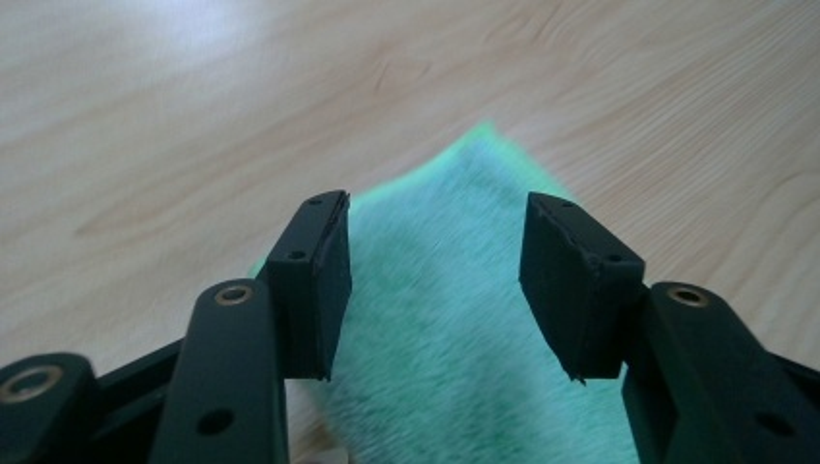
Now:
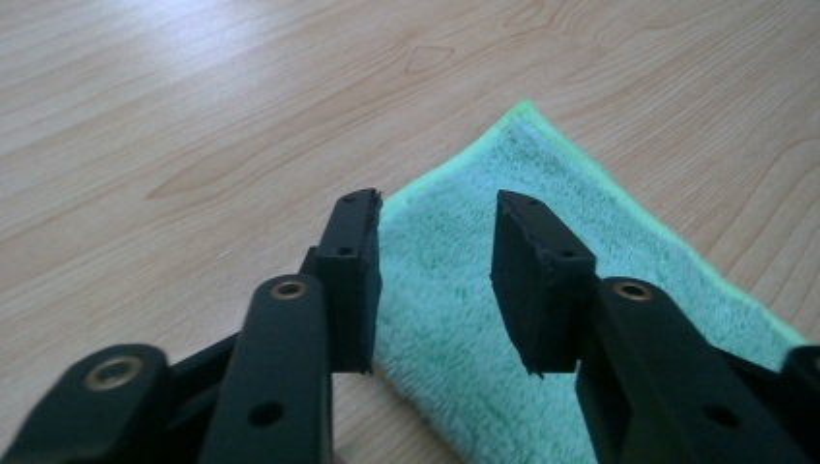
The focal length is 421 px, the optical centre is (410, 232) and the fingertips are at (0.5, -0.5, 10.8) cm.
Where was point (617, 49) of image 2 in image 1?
[607, 68]
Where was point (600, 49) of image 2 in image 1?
[588, 68]
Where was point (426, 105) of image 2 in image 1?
[395, 129]
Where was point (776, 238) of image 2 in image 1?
[766, 282]
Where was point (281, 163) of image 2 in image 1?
[230, 195]
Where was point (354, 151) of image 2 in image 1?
[313, 181]
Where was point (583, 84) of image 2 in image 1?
[567, 108]
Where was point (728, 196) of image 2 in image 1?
[716, 235]
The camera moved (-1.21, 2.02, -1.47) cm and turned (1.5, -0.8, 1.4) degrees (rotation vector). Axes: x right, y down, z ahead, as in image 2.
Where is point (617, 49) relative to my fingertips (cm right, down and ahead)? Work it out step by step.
Match in image 1: (607, 68)
Lens distortion: small
Without the rotation = (607, 68) rotated by (-1.5, 0.8, -1.4) degrees = (608, 75)
Disparity in y = 75 - 49 = 26 px
Pixels from centre = 75 - 232 = -157 px
Depth = (focal length * move down - pixels from centre * move ahead) / disparity = (421 * 2.02 - (-157) * (-1.47)) / 26 = (850.42 - 230.79) / 26 = 619.63 / 26 = 23.8 cm
Right of the camera: about 11.9 cm
Down from the camera: about -10.5 cm
Offset = (right, down, depth) - fingertips = (11.9, -10.5, 23.8) - (0.5, -0.5, 10.8) = (11.4, -10.0, 13.0) cm
Is that point where the fingertips would close? no
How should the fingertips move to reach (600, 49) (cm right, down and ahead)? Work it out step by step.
Match in image 1: (588, 68)
Lens distortion: small
Without the rotation = (588, 68) rotated by (-1.5, 0.8, -1.4) degrees = (589, 75)
Disparity in y = 75 - 49 = 26 px
Pixels from centre = 75 - 232 = -157 px
Depth = (focal length * move down - pixels from centre * move ahead) / disparity = (421 * 2.02 - (-157) * (-1.47)) / 26 = (850.42 - 230.79) / 26 = 619.63 / 26 = 23.8 cm
Right of the camera: about 10.9 cm
Down from the camera: about -10.5 cm
Offset = (right, down, depth) - fingertips = (10.9, -10.5, 23.8) - (0.5, -0.5, 10.8) = (10.4, -10.0, 13.0) cm
Is that point where the fingertips would close? no
